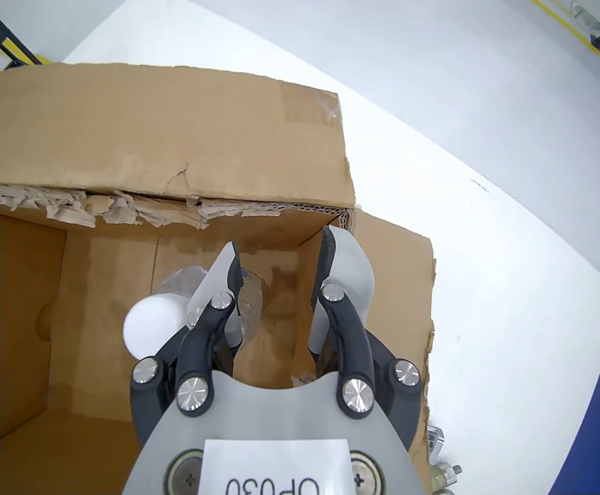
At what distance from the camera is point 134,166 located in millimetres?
133

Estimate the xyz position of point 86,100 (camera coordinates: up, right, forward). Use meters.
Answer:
(0.099, -0.136, 0.148)

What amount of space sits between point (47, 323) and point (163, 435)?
320 millimetres

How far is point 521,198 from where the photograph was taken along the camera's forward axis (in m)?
1.046

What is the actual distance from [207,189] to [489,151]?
151.1cm

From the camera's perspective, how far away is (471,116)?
1.084 metres

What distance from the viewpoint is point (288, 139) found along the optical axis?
0.151 m

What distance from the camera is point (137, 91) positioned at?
0.154 metres

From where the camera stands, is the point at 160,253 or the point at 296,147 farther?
the point at 160,253

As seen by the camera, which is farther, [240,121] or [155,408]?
[240,121]

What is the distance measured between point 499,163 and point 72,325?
1659 millimetres

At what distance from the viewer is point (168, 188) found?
130mm

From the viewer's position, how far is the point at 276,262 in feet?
0.951

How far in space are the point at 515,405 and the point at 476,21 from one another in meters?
2.007

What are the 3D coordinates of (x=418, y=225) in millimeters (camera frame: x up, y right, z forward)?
(24, 188, 307)

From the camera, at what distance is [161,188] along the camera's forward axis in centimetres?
13.0

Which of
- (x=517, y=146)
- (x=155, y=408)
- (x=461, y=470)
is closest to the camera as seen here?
(x=155, y=408)

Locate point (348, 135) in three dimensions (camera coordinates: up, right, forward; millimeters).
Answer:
(154, 92, 318)

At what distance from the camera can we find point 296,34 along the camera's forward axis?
109.0 cm

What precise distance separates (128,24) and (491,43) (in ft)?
6.271

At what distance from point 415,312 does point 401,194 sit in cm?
18.8

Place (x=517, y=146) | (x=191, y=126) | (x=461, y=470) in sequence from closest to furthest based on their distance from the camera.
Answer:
1. (x=191, y=126)
2. (x=461, y=470)
3. (x=517, y=146)

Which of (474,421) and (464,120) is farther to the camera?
(464,120)
